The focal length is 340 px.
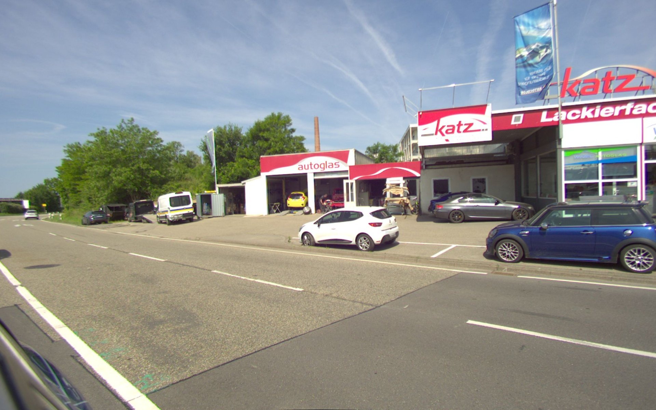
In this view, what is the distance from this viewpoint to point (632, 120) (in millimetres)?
12962

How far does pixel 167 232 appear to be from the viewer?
24632 millimetres

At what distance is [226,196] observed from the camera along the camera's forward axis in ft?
103

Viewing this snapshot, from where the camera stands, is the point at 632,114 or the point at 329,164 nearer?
the point at 632,114

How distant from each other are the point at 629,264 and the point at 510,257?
225 centimetres

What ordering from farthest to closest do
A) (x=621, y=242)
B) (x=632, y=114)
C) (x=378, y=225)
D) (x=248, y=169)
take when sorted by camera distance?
(x=248, y=169) > (x=632, y=114) > (x=378, y=225) > (x=621, y=242)

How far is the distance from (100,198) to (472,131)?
142ft

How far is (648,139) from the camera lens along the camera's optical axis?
12867mm

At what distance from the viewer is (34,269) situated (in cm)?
956

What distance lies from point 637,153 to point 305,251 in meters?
13.3

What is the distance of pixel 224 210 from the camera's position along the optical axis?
30.9m

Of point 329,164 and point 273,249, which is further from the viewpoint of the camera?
point 329,164

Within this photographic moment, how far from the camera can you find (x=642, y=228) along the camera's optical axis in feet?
22.9

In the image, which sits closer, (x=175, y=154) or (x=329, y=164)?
(x=329, y=164)

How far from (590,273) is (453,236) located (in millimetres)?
6500

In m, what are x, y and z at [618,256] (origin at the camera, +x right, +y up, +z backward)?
(6.23, -1.08, -7.19)

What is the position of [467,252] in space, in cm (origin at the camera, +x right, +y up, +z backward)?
(444, -145, -1047)

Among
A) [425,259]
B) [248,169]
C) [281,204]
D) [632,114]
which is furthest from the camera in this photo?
[248,169]

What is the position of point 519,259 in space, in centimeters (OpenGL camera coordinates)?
(489, -135, -851)

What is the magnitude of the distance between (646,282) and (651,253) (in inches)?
43.8

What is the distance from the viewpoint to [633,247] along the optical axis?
7034mm

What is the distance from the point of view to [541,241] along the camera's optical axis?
8.17 metres

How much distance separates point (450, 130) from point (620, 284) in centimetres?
976
